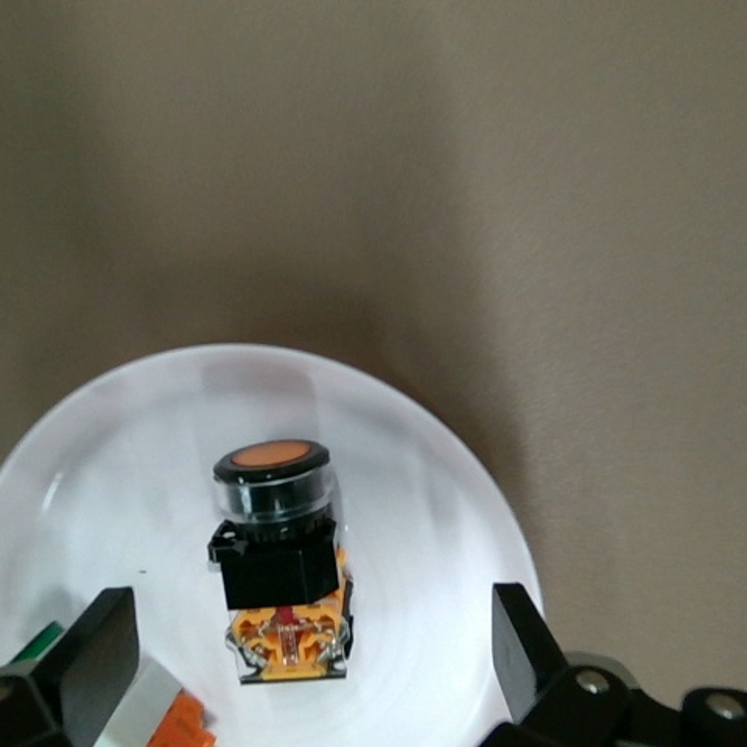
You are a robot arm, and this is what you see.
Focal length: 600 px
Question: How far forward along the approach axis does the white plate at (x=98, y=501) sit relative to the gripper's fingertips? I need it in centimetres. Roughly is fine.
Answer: Still 4 centimetres.

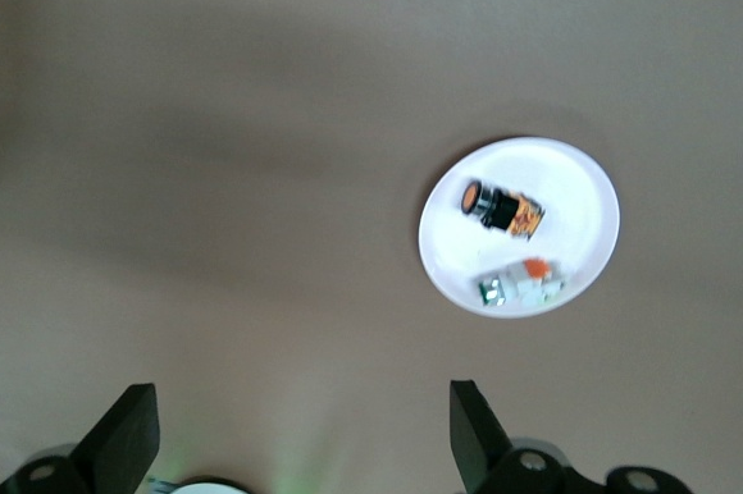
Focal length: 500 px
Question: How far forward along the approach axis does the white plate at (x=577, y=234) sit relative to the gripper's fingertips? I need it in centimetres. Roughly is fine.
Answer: Still 31 centimetres.

